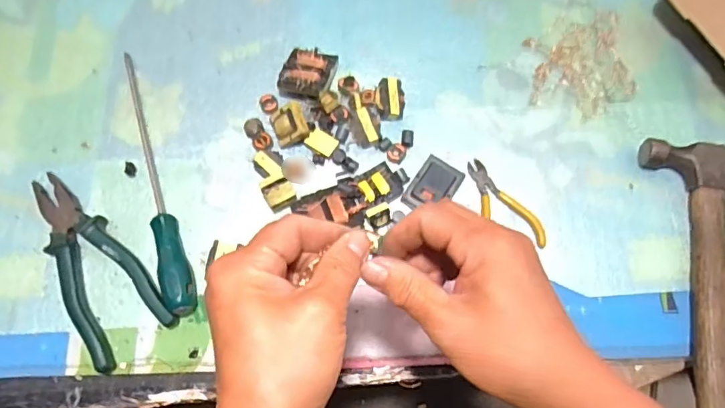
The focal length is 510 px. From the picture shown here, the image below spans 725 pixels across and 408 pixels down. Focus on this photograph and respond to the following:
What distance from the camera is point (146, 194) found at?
51.0 cm

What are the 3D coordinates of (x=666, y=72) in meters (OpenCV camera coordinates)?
(0.323, -0.139, 0.539)

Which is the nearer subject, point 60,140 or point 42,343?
point 42,343

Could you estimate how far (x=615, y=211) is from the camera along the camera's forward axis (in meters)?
0.49

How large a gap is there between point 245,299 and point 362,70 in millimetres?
369

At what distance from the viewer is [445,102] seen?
0.54 m

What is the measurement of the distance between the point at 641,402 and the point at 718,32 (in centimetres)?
43.0

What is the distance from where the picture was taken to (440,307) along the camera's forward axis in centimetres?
25.5

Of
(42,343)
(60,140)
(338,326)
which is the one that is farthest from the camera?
(60,140)

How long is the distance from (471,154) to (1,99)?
504mm

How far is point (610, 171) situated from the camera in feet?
1.66

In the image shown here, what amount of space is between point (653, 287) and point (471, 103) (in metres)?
0.25

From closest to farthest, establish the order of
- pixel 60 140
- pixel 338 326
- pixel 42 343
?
pixel 338 326 < pixel 42 343 < pixel 60 140

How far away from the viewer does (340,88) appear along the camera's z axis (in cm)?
53.0

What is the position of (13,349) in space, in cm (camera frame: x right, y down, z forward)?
(-32.3, 13.4, 46.9)

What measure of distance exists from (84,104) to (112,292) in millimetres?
205

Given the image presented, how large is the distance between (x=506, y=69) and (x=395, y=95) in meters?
0.13

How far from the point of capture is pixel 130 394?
470 mm

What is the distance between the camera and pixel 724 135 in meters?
0.51

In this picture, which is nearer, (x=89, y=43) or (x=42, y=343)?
(x=42, y=343)

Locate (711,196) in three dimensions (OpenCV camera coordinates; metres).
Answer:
(0.326, -0.007, 0.474)

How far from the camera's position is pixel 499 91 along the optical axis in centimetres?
53.8

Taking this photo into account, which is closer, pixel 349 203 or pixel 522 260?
pixel 522 260
